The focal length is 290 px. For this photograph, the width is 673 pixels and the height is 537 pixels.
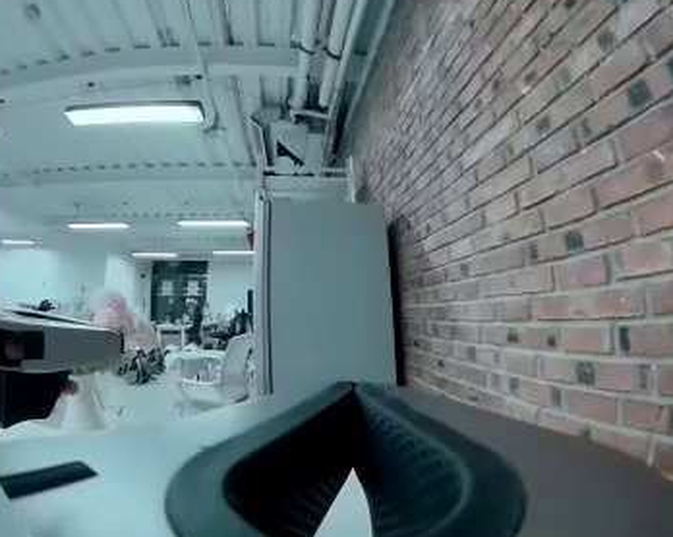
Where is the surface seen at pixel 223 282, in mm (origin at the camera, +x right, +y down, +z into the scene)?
(-1730, 235, 4387)

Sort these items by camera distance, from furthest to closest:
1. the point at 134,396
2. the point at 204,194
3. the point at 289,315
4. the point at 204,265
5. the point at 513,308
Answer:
the point at 204,265
the point at 204,194
the point at 134,396
the point at 289,315
the point at 513,308

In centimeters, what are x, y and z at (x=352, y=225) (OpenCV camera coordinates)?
(6.7, -18.0, 120.0)

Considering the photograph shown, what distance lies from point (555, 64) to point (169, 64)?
91.98 inches

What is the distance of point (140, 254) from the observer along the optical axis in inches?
175.94

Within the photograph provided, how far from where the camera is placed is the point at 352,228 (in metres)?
1.197

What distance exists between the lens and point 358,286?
116.8 cm

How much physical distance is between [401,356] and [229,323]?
359.9cm

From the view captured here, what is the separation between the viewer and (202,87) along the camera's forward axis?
2187 mm

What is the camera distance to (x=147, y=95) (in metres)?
2.207

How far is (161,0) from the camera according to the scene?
1.329 m

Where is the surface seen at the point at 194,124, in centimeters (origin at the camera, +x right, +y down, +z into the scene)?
(-154.7, -151.8, 279.2)

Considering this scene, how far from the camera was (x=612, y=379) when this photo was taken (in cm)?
35.0

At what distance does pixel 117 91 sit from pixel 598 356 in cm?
346.4

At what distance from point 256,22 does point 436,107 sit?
1617mm

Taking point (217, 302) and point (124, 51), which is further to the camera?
point (217, 302)

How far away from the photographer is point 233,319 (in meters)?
4.329

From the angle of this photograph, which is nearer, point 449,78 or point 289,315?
point 449,78

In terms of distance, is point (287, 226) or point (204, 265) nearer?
point (287, 226)

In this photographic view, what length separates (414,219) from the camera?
1.099m

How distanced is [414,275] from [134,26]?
8.213 feet

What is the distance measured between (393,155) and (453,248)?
2.176 ft

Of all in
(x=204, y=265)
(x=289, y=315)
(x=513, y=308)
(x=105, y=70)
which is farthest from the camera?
(x=204, y=265)
